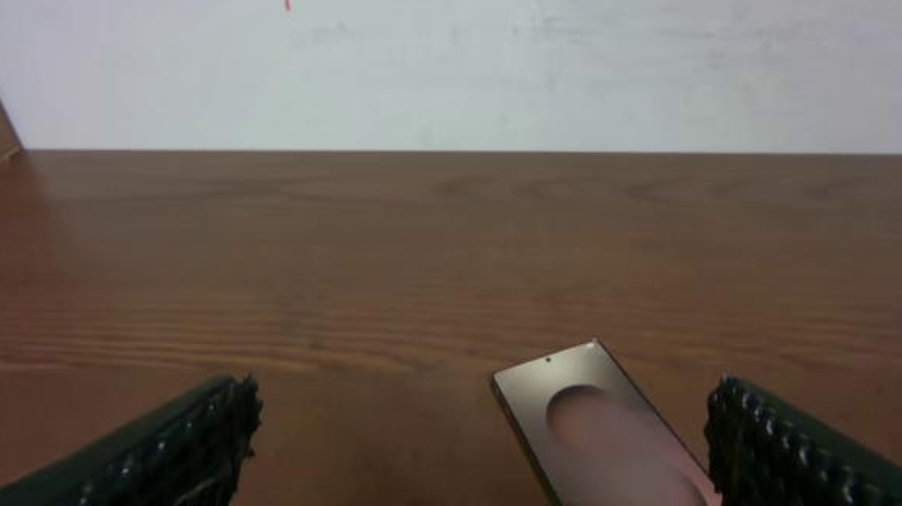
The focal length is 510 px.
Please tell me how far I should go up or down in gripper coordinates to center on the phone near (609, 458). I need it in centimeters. Down by 14.8 cm.
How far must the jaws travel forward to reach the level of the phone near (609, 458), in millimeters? 109 mm.
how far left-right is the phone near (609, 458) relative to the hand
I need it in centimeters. Right by 6.5 cm.
